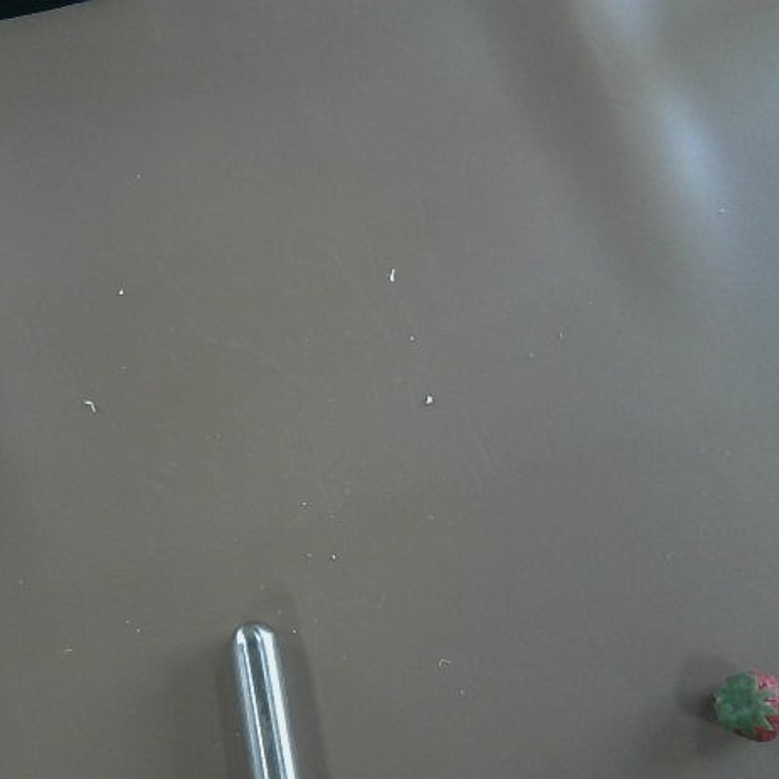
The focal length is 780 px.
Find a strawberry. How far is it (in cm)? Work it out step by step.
Position in the image: (751, 699)
Edge pixels: (753, 672), (753, 739)
Size in pixels = 739 - 672 = 67 px
Real size ≈ 3.0 cm
Depth = focal length × real size / size in pixels = 780 × 3.0 / 67 = 34.9 cm
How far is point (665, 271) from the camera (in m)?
0.432
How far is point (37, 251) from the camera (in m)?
0.424
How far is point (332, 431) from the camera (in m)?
0.411
